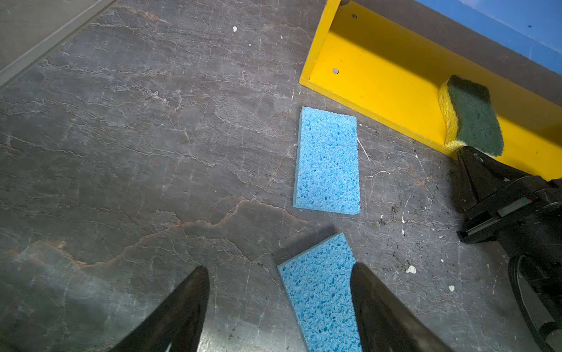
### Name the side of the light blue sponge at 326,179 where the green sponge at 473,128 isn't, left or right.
Left.

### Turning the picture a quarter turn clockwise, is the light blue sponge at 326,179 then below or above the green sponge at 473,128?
Above.

